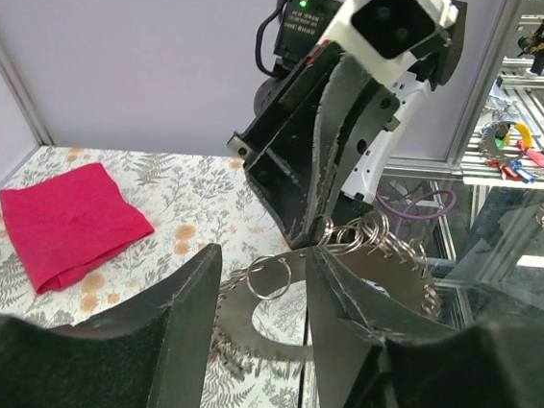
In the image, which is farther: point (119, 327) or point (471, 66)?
point (471, 66)

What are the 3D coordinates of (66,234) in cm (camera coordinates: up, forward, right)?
(-5.7, 69.1, -38.3)

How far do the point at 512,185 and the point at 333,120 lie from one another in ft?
2.469

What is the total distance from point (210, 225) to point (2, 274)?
1.231ft

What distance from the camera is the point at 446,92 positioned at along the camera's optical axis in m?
0.753

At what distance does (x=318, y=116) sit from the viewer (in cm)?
21.3

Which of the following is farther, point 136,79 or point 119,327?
point 136,79

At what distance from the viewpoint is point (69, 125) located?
949 millimetres

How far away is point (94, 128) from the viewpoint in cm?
94.5

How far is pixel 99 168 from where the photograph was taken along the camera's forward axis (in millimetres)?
845

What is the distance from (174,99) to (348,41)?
0.694 m

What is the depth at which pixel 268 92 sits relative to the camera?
1.031ft

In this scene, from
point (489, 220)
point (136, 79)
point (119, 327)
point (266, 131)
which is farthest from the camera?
point (136, 79)

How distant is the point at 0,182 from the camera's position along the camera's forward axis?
0.846 meters

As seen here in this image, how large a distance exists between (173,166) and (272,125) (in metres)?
0.658

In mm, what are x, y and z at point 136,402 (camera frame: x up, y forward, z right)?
(-33, 62, -23)

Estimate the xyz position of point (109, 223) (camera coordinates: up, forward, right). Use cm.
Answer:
(-3.7, 71.0, -31.1)

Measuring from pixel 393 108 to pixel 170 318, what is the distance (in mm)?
203

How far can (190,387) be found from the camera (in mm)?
96

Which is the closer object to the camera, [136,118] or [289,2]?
[289,2]

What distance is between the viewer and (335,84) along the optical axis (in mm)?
216

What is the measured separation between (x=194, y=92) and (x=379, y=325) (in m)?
0.837

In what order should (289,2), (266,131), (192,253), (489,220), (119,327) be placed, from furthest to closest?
1. (489,220)
2. (192,253)
3. (289,2)
4. (266,131)
5. (119,327)
